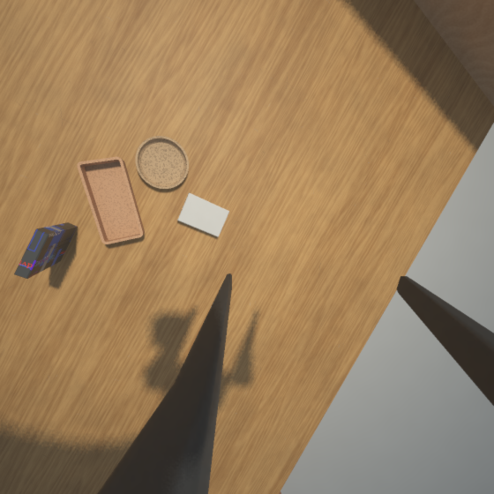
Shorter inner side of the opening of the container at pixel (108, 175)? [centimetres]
4 cm
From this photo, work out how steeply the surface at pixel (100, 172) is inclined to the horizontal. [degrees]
0 degrees
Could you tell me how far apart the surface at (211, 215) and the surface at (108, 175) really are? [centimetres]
12 cm
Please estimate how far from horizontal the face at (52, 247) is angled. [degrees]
90 degrees
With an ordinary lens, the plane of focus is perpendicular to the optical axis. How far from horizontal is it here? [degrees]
19 degrees
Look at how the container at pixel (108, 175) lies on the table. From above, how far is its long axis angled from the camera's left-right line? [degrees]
79 degrees
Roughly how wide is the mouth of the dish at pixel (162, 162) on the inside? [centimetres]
5 cm
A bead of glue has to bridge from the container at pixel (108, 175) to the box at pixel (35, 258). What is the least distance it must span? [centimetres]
2 cm
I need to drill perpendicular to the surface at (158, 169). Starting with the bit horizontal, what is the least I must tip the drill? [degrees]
90 degrees
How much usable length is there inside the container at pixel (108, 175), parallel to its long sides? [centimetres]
8 cm
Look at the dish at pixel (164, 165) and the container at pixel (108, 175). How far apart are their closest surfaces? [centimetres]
1 cm
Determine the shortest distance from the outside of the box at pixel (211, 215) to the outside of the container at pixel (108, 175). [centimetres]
4 cm
